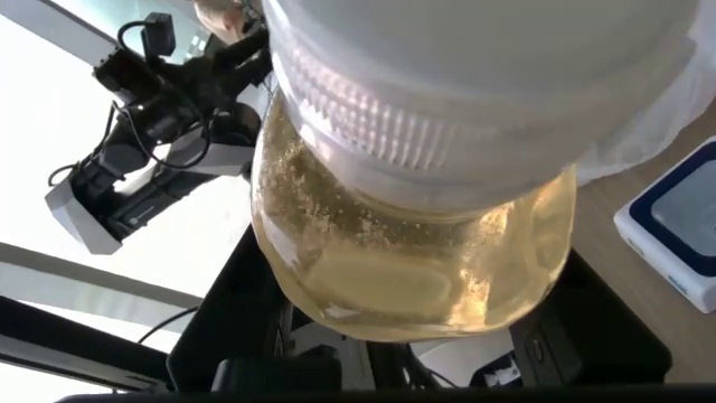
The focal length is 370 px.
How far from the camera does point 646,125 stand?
368mm

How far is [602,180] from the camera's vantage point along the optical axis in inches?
14.91

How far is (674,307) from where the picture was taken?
0.29 metres

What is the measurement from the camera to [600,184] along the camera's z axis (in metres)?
0.38

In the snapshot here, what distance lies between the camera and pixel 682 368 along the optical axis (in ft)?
0.88

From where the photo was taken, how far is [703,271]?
280mm

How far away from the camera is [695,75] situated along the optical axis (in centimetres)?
35.7

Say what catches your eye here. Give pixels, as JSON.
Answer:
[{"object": "bottle", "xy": [414, 224]}]

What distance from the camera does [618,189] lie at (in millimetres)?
362
